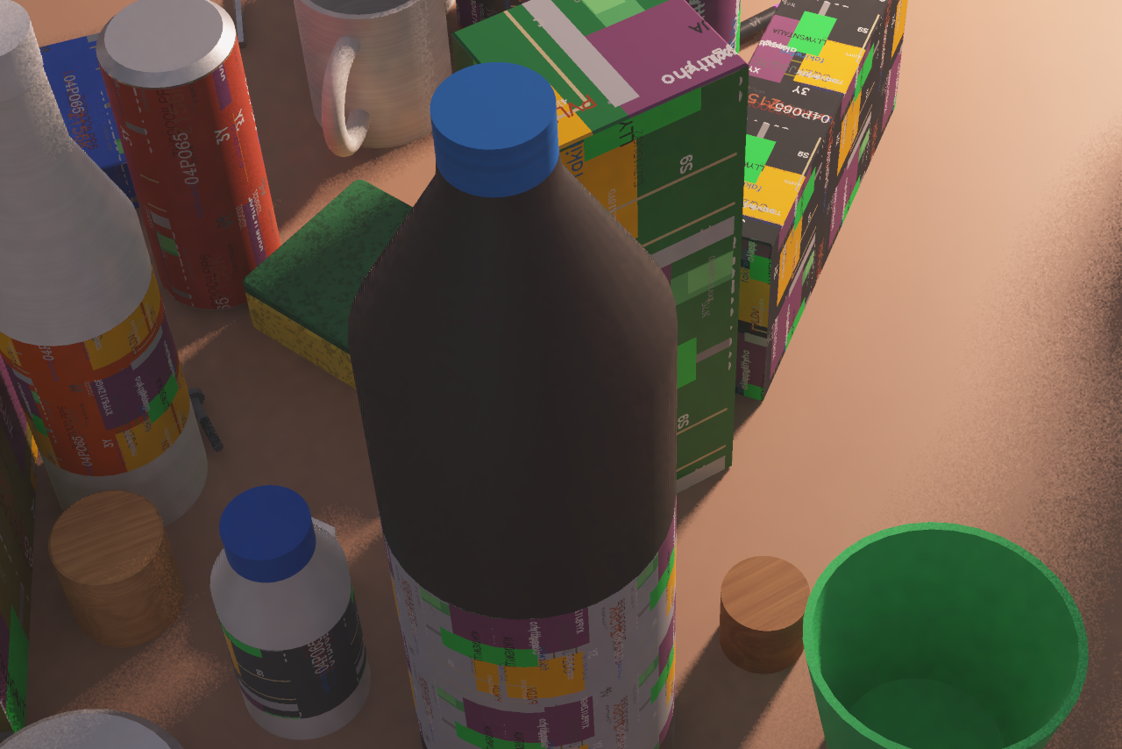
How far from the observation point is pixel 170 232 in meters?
0.822

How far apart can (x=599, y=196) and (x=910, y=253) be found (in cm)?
26.3

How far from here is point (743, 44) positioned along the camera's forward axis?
3.131 ft

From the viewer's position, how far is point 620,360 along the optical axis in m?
0.518

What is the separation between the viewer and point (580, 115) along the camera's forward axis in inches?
24.59

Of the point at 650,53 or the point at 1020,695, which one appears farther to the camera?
the point at 1020,695

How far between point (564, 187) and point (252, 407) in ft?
1.164

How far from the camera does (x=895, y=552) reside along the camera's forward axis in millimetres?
689

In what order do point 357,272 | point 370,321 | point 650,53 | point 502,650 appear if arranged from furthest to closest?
1. point 357,272
2. point 650,53
3. point 502,650
4. point 370,321

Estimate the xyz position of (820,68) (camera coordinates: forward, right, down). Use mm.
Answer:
(807, 103, -121)

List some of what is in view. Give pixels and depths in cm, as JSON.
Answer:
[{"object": "bolt", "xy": [203, 417], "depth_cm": 81.7}, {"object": "box", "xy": [806, 158], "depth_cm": 77.5}]

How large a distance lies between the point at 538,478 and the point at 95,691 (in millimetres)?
289

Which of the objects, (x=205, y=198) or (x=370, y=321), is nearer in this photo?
(x=370, y=321)

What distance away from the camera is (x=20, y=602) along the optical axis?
0.754 meters

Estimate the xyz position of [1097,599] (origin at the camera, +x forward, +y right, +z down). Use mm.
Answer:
(754, 198, 83)

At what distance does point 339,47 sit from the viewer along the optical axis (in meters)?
0.863

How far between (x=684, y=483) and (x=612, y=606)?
0.684 ft

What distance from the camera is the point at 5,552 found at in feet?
2.427
